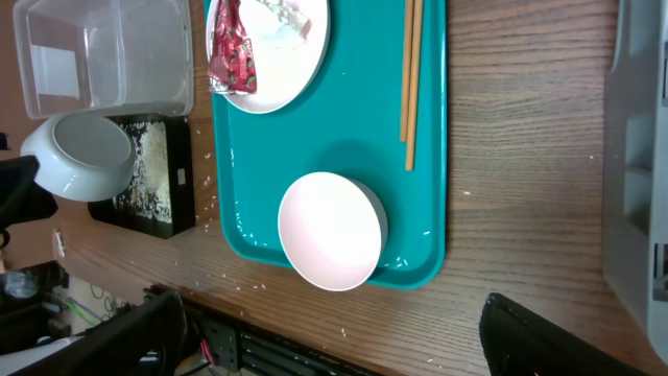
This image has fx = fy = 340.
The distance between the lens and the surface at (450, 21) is 30 centimetres.
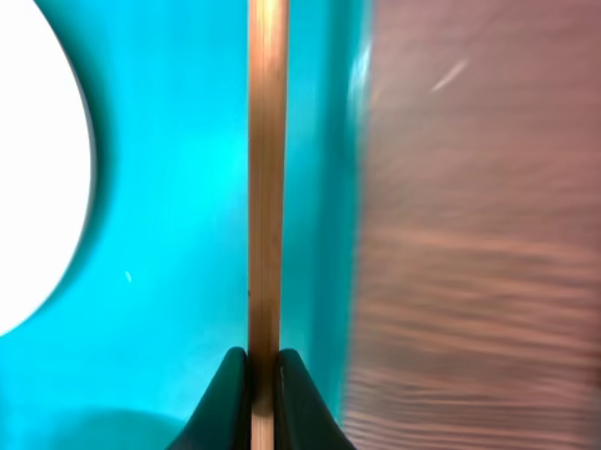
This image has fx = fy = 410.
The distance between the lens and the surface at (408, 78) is 18 centimetres.
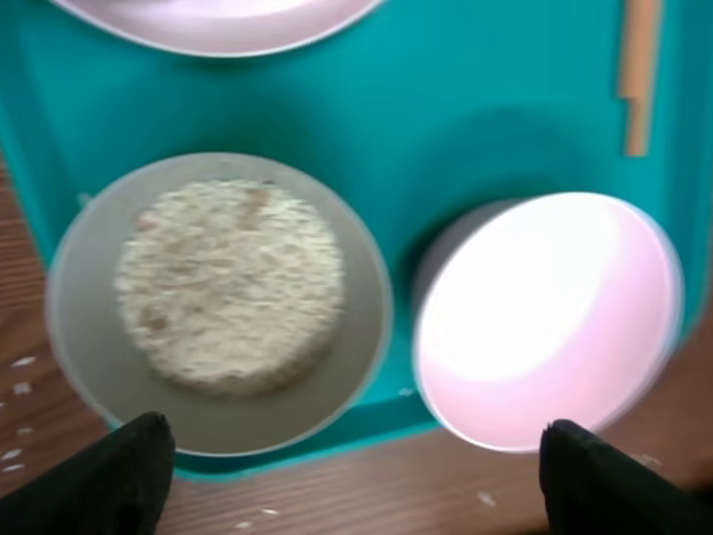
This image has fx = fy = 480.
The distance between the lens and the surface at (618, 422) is 29 centimetres.
